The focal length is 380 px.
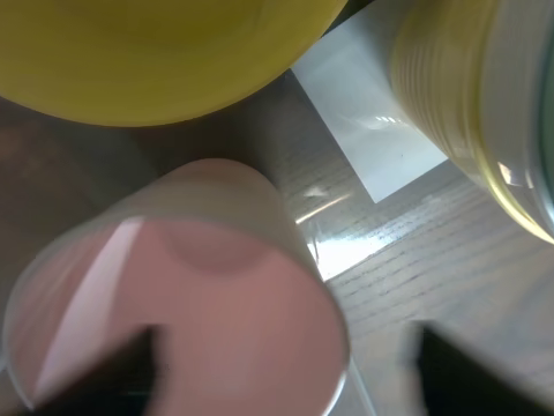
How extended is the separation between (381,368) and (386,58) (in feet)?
0.54

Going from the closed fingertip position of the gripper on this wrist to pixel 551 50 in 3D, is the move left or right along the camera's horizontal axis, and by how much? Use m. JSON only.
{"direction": "right", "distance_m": 0.038}

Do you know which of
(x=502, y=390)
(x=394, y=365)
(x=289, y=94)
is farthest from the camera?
(x=394, y=365)

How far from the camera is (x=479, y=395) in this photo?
75 millimetres

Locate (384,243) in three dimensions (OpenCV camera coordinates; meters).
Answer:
(0.052, 0.017, 0.182)

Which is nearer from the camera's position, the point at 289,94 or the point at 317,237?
the point at 289,94

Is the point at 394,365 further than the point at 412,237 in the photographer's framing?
Yes

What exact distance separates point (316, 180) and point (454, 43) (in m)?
0.09

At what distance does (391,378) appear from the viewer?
21.6 cm

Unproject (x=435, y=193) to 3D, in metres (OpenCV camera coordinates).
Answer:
(0.073, -0.007, 0.172)

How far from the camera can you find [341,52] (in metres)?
0.14

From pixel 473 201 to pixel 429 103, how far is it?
0.09 m

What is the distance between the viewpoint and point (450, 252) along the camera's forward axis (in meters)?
0.18

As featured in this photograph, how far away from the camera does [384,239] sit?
181mm

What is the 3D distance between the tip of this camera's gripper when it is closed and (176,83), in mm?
76

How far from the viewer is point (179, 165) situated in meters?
0.16

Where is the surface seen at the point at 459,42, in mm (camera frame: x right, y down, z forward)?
(40, -36, 82)

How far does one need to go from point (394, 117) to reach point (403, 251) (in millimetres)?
67

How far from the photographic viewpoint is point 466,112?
7.8 centimetres

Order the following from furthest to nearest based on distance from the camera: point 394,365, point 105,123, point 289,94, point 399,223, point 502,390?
point 394,365 → point 399,223 → point 289,94 → point 105,123 → point 502,390

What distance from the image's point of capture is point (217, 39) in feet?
0.41

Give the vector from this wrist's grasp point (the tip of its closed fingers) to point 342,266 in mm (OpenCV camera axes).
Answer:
(33, -5, 91)

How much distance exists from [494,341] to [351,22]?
7.28 inches

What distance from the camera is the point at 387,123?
15.5 cm

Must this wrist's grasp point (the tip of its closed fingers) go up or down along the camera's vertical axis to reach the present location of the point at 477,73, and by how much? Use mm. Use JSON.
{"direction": "up", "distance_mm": 60}

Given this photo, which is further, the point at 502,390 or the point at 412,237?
the point at 412,237

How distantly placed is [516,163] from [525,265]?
15.8cm
